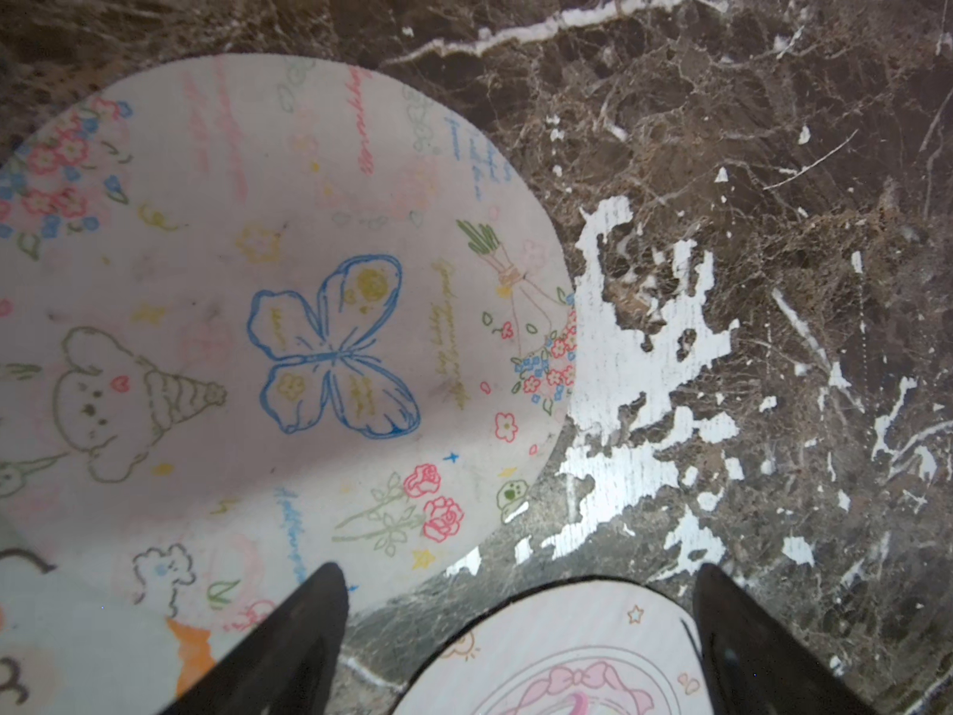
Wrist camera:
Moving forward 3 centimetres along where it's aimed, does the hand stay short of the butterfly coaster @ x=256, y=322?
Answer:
yes
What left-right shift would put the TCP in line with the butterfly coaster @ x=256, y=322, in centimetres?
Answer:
Close to 8.2 centimetres left.
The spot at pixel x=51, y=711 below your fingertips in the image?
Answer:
Yes.
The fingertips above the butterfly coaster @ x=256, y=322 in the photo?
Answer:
No.
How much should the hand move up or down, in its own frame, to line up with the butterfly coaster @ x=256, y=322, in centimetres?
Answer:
Move the gripper 4.0 centimetres up.
